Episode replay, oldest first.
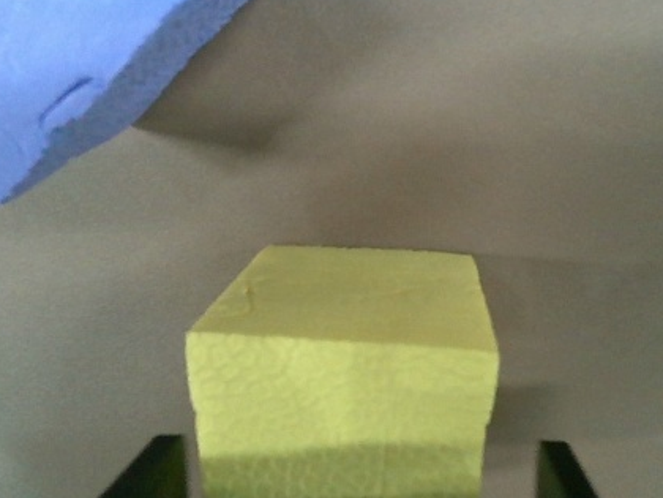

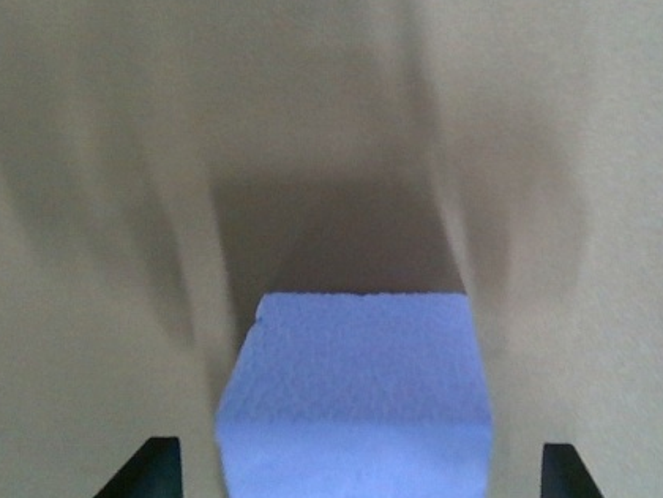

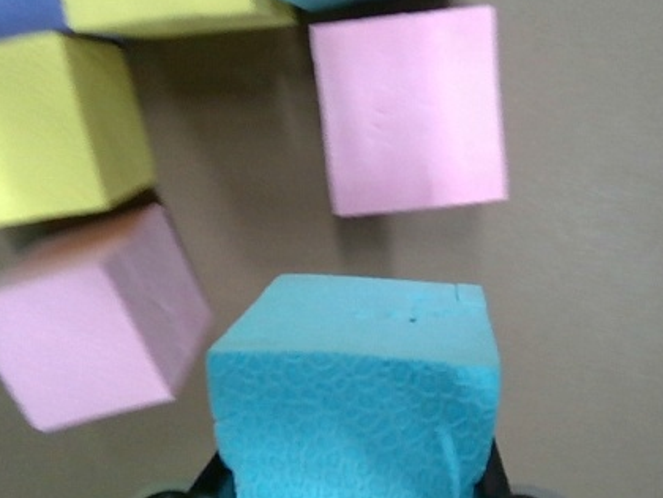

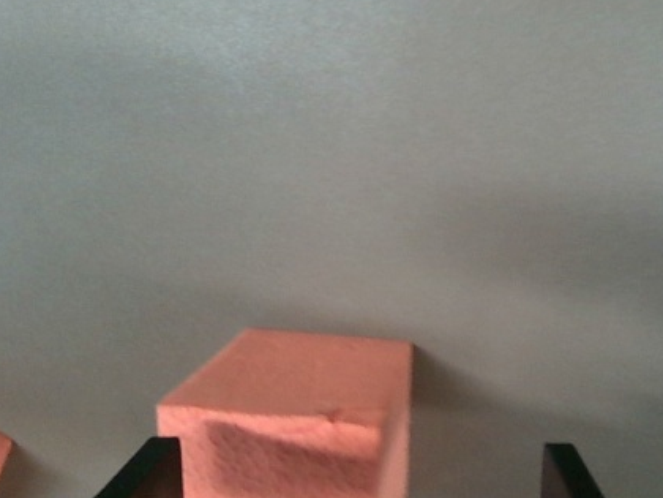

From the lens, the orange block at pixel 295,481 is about 16 centimeters away.
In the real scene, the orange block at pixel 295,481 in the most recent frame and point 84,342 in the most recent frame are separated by 12 centimeters, point to point.
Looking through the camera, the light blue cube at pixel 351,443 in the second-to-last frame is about 12 centimeters away.
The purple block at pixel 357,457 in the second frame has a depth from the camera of 12 centimeters.
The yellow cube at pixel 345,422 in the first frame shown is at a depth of 12 centimeters.
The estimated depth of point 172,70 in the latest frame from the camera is 21 centimeters.
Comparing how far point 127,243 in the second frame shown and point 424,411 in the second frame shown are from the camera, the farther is point 127,243 in the second frame shown.
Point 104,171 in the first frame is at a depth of 17 centimeters.
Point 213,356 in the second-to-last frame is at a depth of 12 centimeters.
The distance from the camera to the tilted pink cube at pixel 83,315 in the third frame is 23 centimeters.
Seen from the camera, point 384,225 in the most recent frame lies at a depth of 20 centimeters.
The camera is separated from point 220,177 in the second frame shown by 18 centimeters.
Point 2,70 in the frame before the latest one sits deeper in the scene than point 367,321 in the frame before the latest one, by 8 centimeters.
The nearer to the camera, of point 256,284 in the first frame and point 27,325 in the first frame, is point 256,284 in the first frame.
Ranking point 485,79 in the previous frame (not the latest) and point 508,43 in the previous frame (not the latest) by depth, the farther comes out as point 508,43 in the previous frame (not the latest).
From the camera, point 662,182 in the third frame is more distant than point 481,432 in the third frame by 13 centimeters.
